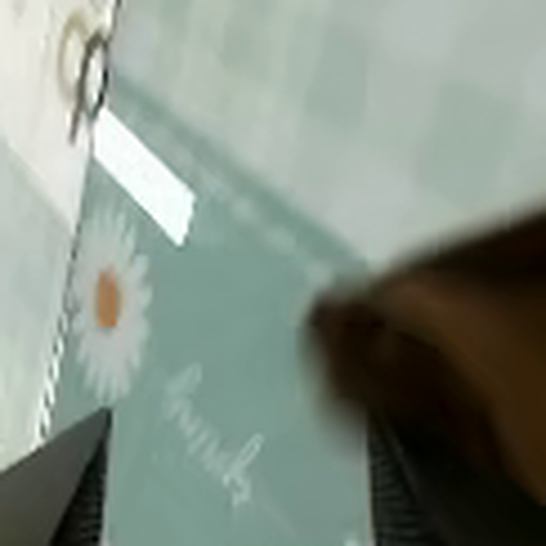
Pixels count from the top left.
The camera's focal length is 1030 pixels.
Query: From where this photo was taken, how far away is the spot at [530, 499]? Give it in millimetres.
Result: 153
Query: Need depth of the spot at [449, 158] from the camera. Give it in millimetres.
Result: 330
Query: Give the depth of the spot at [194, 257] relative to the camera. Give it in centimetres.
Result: 49.2
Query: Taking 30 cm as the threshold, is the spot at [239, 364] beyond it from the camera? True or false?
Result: True.
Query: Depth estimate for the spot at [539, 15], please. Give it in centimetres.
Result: 29.5
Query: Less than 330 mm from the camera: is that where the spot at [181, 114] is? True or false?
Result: False.
